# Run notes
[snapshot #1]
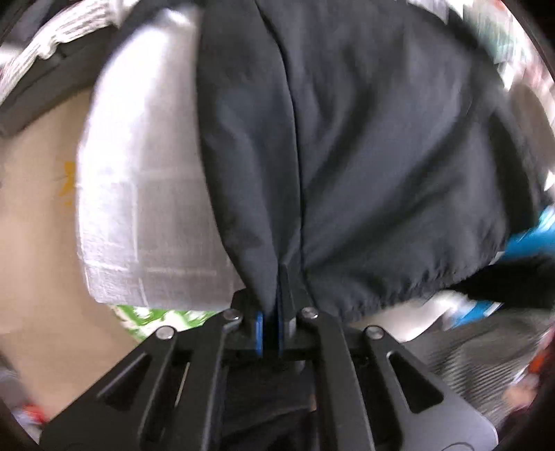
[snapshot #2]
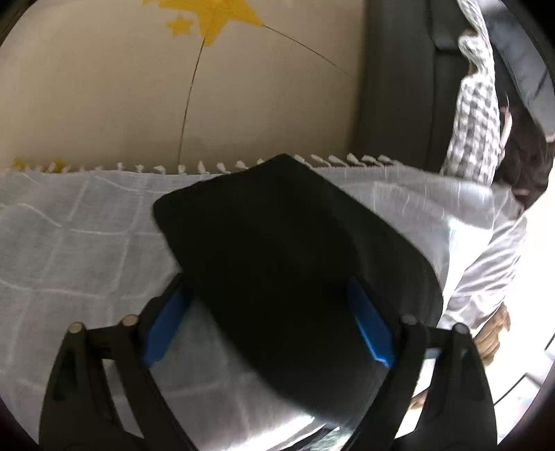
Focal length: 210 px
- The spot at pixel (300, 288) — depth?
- 4.5 in.
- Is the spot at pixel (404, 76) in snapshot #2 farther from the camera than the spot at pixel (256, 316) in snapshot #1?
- Yes.
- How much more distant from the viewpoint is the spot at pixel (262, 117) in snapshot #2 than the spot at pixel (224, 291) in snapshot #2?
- 10.1 in.
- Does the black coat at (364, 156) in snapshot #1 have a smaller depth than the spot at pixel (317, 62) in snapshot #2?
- Yes.
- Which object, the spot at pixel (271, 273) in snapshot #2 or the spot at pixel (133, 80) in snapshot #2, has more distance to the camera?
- The spot at pixel (133, 80) in snapshot #2.
